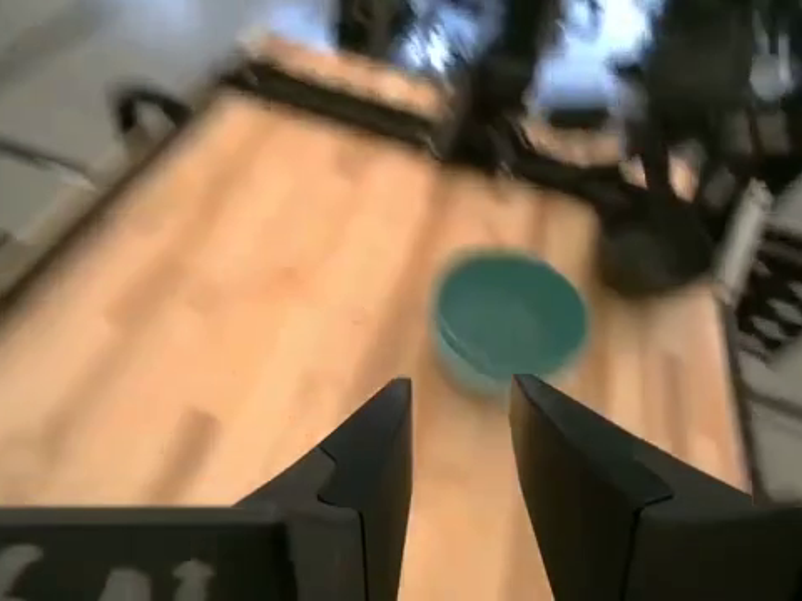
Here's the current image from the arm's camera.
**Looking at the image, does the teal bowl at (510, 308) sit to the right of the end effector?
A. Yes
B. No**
A

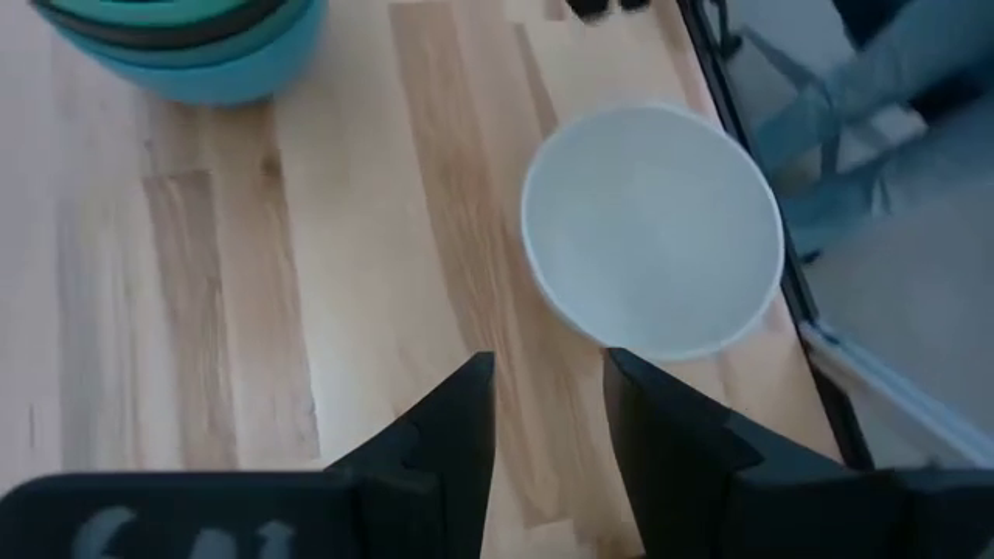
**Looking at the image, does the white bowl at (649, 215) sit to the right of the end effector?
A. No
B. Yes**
B

